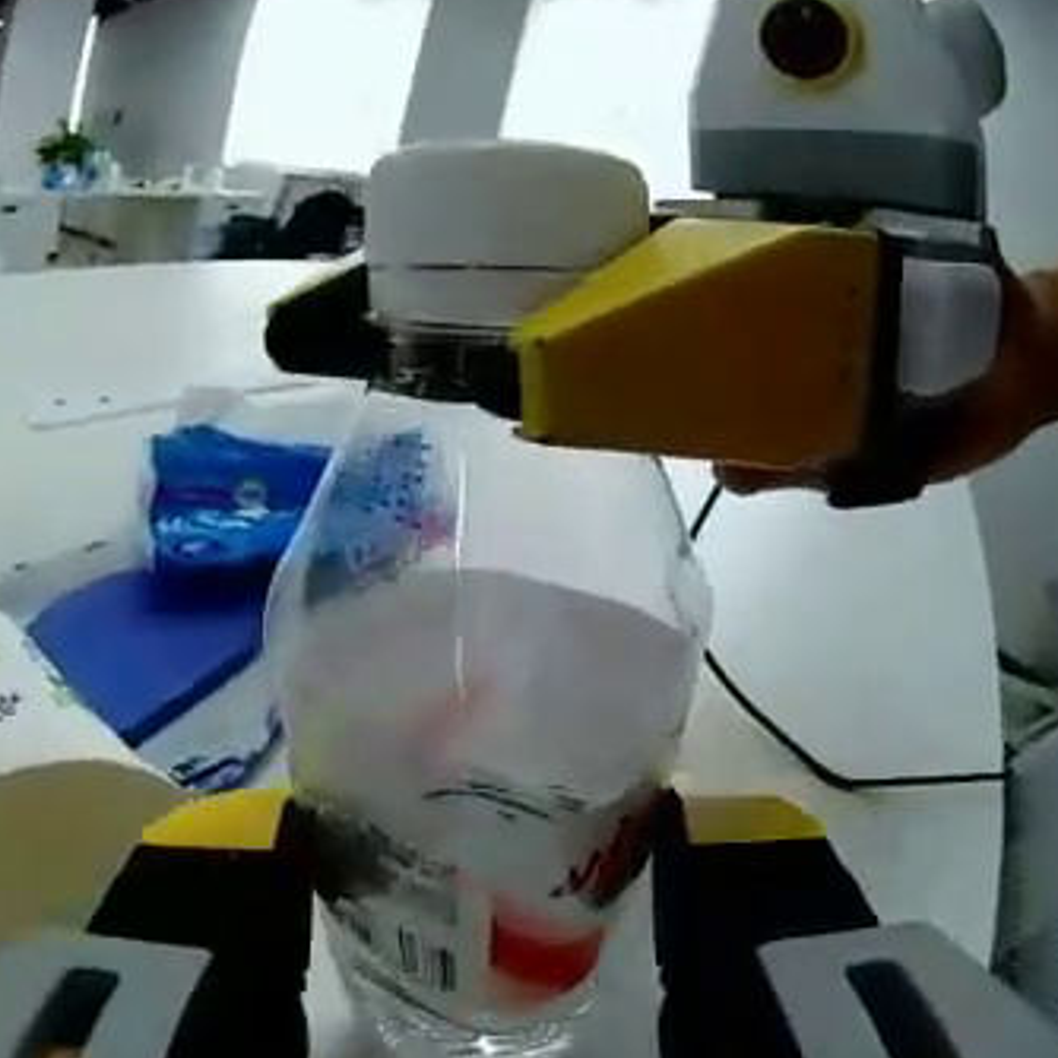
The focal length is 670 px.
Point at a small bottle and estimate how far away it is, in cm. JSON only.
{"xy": [492, 609], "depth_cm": 7.1}
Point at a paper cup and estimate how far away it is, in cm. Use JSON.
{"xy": [26, 799], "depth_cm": 10.9}
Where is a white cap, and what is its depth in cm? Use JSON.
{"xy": [483, 229], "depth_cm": 6.0}
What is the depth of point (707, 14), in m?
2.021
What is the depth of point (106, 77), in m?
4.742
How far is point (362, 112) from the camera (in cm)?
322.9
